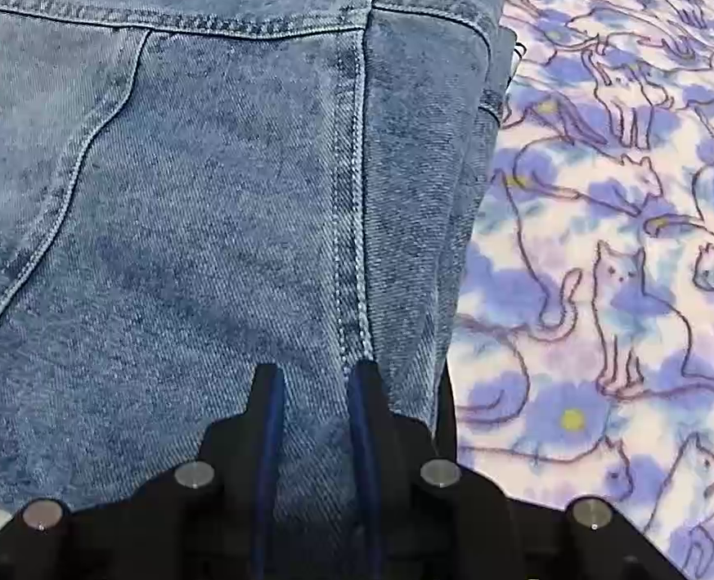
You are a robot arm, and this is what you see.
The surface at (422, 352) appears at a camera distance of 5.1 inches.
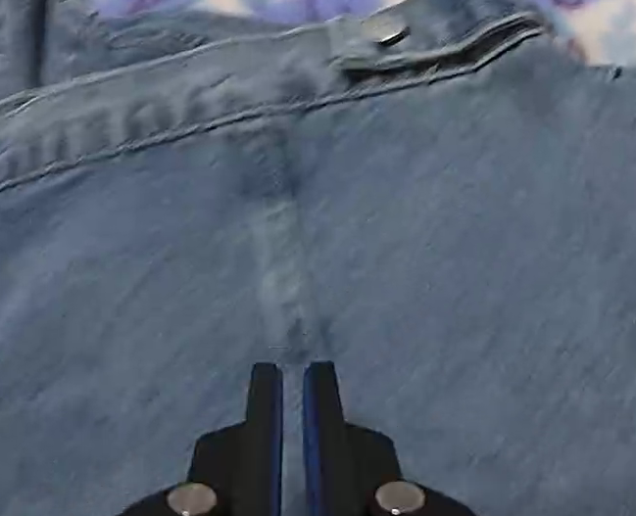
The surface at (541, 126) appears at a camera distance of 7.6 inches.
